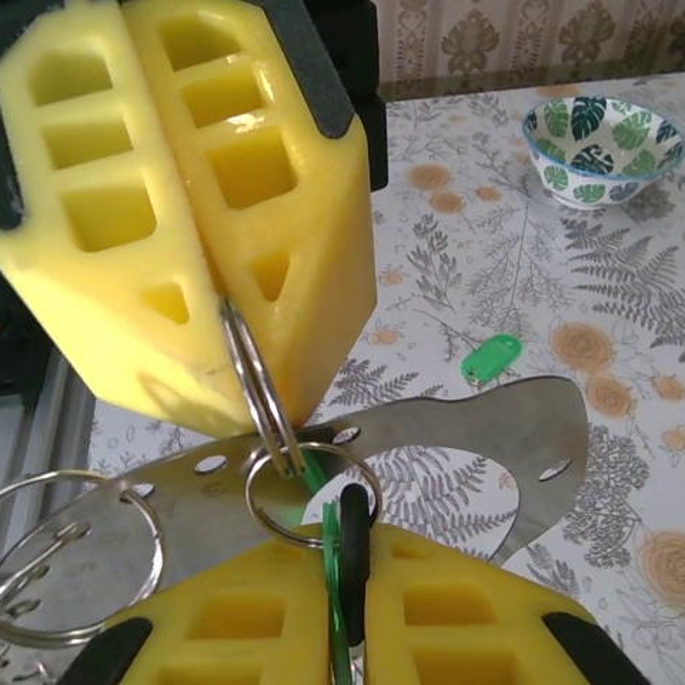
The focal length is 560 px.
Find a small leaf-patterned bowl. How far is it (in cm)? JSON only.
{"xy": [598, 180], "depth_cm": 40.9}
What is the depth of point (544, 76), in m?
0.687
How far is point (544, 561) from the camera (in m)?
0.282
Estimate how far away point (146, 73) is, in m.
0.077
